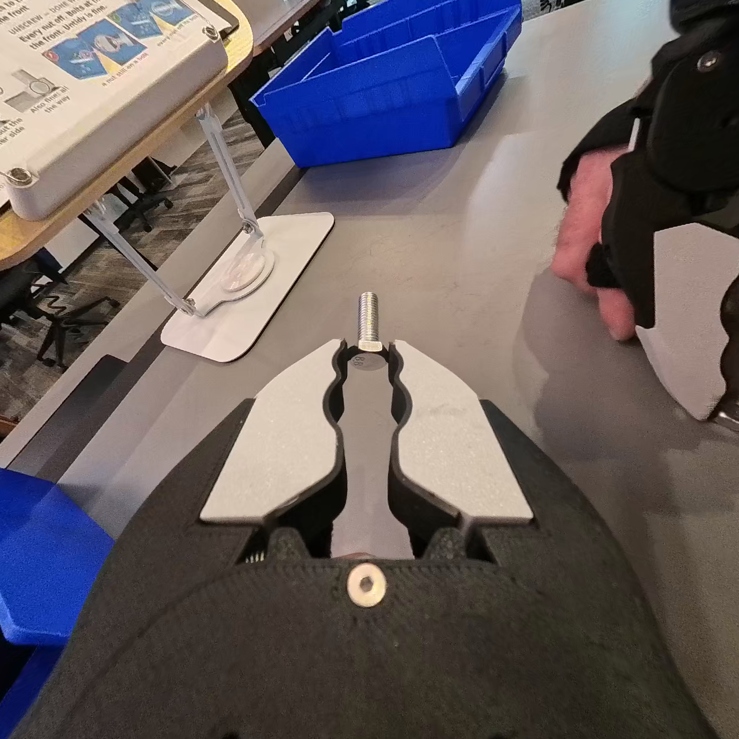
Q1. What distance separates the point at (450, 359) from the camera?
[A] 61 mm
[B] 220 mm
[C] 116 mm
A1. B

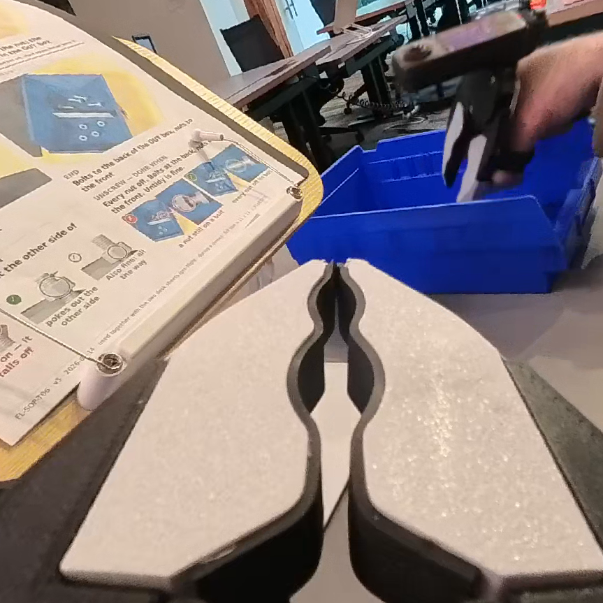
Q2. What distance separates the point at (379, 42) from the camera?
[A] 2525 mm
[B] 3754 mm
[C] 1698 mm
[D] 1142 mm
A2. B

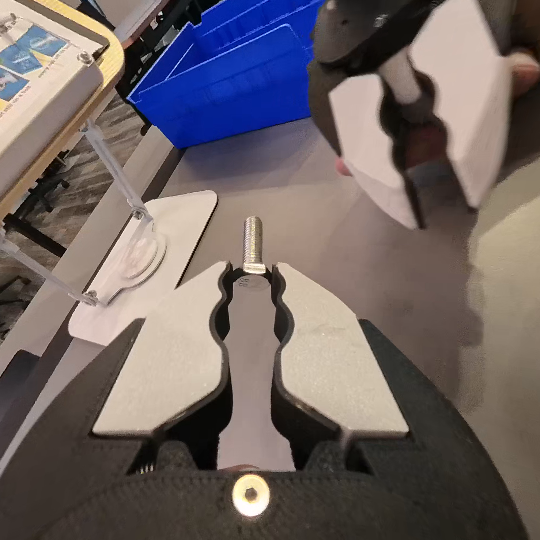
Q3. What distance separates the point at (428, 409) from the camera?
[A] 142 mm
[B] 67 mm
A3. B

